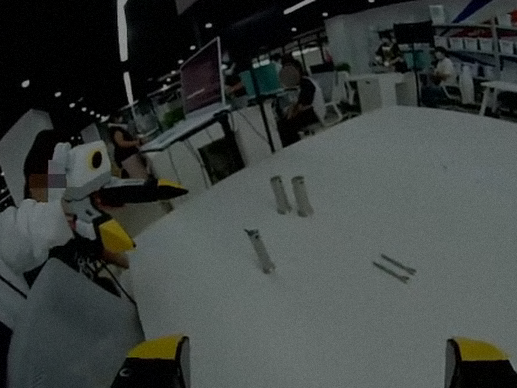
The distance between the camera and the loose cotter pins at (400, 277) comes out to 228 mm.
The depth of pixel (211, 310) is 282 mm.
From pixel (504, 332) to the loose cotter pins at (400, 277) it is 136 mm.
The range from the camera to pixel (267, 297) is 275 mm.
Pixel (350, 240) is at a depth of 310 mm.
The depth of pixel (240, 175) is 680 mm.
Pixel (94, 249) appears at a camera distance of 219 mm.
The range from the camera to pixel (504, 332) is 114 mm.
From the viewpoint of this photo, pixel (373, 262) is 262 mm away.
